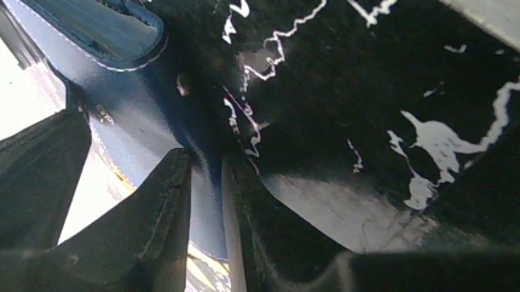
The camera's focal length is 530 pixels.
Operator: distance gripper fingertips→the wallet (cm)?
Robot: Around 4.7 centimetres, I'd say.
